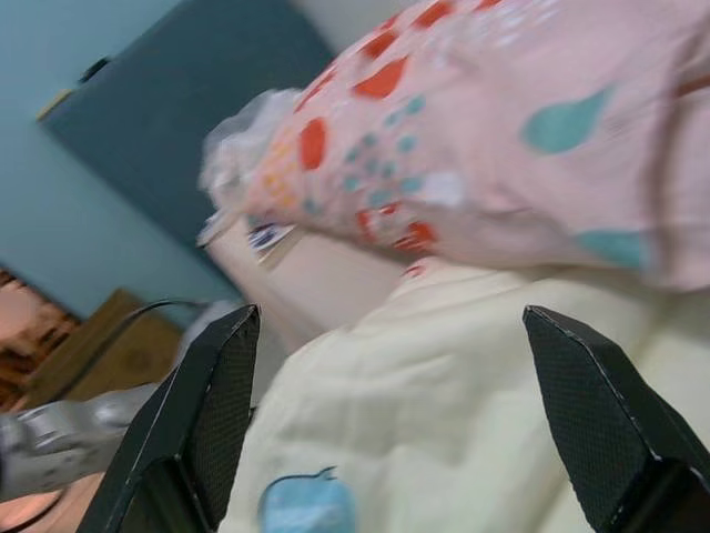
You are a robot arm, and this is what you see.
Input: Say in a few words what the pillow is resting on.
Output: The cream padded fabric
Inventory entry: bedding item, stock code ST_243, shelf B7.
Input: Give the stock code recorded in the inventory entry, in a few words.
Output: ST_243
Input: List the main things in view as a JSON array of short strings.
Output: ["patterned pillow", "cream padded fabric", "crumpled clear plastic", "dark blue-grey panel", "black cable", "grey mechanical arm", "black gripper fingers"]
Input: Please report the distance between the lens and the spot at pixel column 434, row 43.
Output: About 37.7cm.
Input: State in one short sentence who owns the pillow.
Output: I can't tell from the photo who owns the pillow.
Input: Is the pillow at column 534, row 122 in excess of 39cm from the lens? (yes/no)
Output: No.
